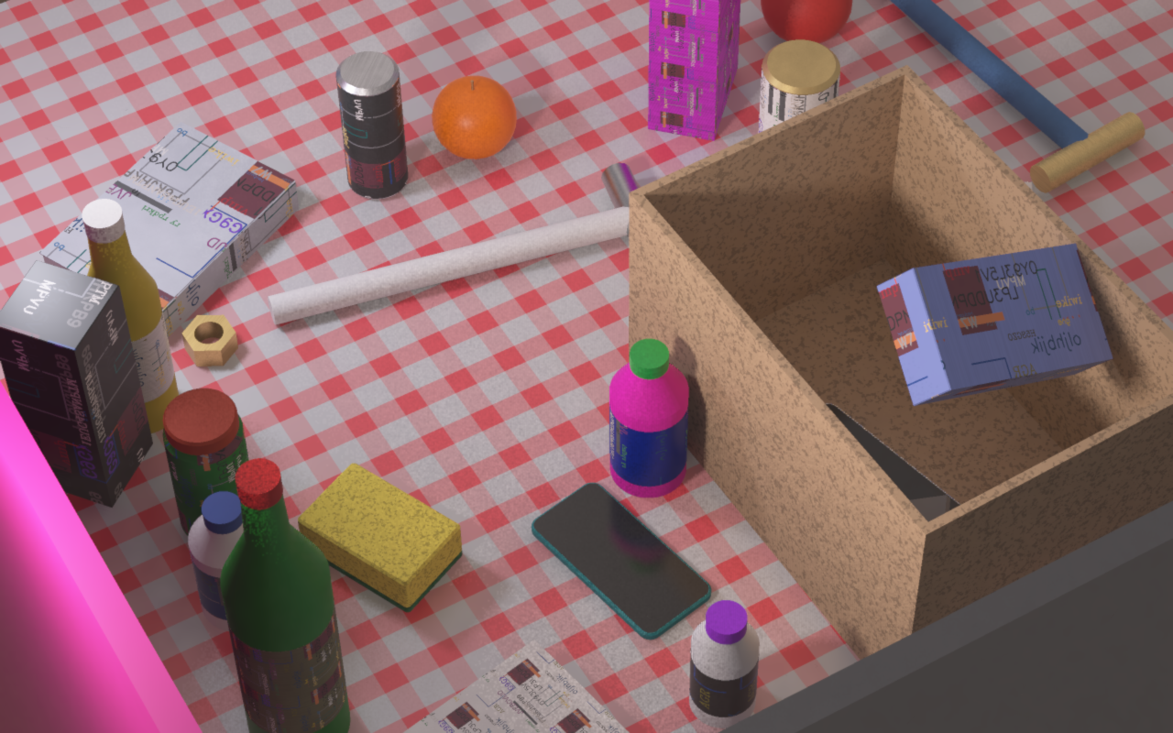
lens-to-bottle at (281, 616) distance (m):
1.87
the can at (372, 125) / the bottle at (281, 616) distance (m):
0.57
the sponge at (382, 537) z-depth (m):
2.10
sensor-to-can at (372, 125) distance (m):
2.30
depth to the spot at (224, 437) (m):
2.05
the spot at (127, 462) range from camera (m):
2.17
